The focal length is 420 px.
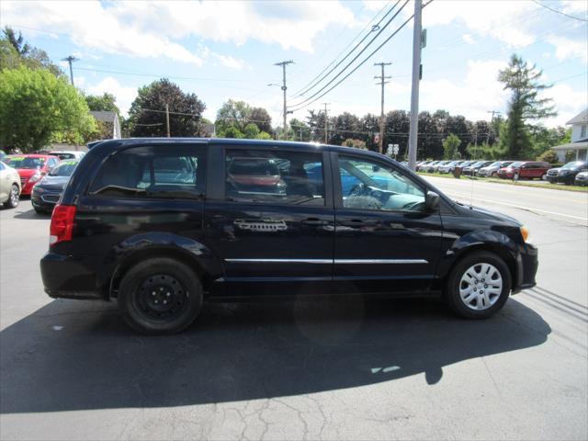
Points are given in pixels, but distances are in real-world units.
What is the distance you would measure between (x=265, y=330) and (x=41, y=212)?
9722 millimetres

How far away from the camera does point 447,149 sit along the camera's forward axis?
221 ft

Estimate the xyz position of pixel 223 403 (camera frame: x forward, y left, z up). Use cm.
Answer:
(288, 48, -126)

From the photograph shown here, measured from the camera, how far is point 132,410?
9.14 ft

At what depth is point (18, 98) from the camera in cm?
3059

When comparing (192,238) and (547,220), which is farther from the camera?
(547,220)

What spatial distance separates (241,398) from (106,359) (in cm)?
127

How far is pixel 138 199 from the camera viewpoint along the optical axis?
12.4 feet

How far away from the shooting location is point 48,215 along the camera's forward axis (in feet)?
36.5

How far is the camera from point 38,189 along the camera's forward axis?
431 inches

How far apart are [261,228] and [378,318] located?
5.36 ft

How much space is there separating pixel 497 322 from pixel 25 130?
36241mm

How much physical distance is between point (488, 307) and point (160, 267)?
10.9ft

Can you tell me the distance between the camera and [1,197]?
11.5 metres

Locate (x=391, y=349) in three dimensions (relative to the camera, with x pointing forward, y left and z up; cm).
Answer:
(371, -87, -114)

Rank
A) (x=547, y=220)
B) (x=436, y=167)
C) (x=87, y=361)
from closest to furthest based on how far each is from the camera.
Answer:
(x=87, y=361), (x=547, y=220), (x=436, y=167)

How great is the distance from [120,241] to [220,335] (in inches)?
48.9

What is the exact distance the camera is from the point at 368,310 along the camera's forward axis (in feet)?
15.1

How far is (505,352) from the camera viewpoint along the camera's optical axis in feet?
12.1

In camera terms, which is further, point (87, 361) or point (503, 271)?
point (503, 271)

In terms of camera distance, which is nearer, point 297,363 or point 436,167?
point 297,363

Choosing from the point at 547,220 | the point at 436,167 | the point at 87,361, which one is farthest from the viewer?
the point at 436,167

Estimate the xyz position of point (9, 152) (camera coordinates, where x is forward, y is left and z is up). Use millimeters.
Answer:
(36375, 24678, 5940)
